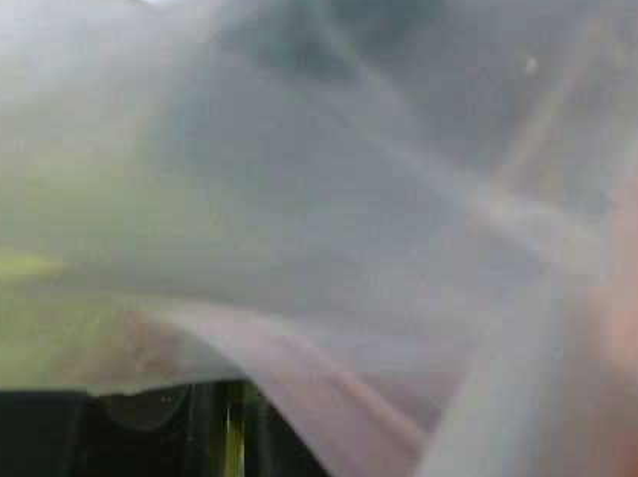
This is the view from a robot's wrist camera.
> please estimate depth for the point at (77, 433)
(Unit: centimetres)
Close to 3.4 centimetres.
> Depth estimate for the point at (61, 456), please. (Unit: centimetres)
I'd say 3.2 centimetres.
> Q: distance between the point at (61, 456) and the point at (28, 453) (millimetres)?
Estimated: 2 millimetres.
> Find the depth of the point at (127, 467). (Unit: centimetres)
About 4.4 centimetres from the camera.
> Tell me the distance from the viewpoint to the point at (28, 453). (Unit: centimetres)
The camera is 3.0 centimetres from the point at (28, 453).
